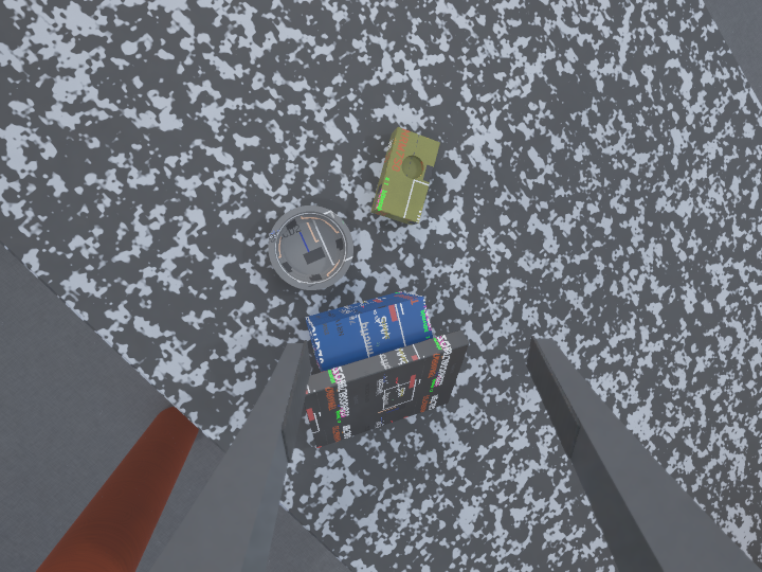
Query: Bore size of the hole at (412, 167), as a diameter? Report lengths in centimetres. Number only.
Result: 1.7
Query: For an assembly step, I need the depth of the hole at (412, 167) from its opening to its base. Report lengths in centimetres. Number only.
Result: 0.4
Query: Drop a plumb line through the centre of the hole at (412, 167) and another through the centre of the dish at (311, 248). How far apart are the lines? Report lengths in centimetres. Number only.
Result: 9.2
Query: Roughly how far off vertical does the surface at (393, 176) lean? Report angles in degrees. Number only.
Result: 90
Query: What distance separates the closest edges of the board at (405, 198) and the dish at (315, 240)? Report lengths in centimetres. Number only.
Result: 2.3
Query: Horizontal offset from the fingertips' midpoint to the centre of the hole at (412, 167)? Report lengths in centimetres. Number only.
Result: 11.1
